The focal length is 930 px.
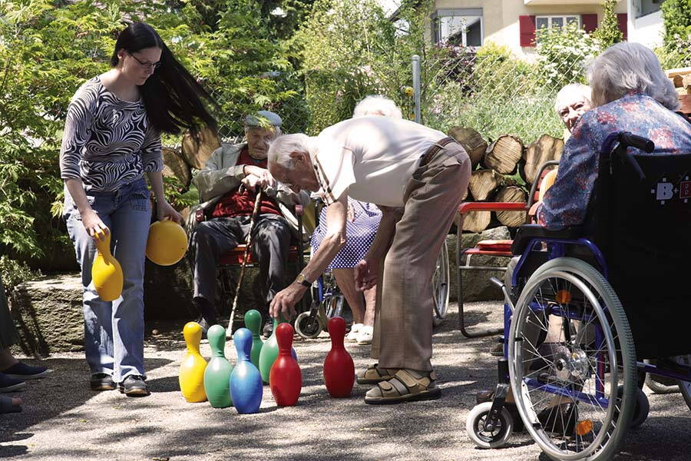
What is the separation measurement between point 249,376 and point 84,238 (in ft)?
3.56

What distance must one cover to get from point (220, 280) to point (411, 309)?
3057 millimetres

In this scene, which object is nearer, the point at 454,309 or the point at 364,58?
the point at 454,309

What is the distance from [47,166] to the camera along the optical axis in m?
5.61

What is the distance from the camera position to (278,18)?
16.1 metres

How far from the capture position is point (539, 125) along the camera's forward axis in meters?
8.45

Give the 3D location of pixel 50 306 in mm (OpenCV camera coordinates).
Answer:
(-1739, 445, 5477)

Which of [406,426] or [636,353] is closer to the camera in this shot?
[636,353]

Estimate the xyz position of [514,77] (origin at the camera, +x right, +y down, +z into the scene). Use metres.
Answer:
(1.66, -1.50, 9.12)

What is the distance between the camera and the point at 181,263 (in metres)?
6.47

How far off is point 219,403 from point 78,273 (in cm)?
262

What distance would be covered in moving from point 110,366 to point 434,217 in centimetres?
175

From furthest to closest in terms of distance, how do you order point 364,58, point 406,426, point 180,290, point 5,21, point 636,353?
point 364,58 > point 180,290 > point 5,21 > point 406,426 > point 636,353

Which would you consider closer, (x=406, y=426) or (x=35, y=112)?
(x=406, y=426)

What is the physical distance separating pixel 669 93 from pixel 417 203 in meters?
1.15

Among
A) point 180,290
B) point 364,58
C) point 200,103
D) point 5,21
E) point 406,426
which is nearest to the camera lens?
point 406,426

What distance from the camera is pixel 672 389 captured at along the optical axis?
148 inches

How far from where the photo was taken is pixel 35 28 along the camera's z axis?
5.68 metres

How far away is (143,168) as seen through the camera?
14.3 ft

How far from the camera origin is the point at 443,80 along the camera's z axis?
30.8 ft

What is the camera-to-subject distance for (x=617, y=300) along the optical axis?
8.28 ft

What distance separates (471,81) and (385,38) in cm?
202

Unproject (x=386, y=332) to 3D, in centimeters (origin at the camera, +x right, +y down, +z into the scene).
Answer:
(17, 42, 383)
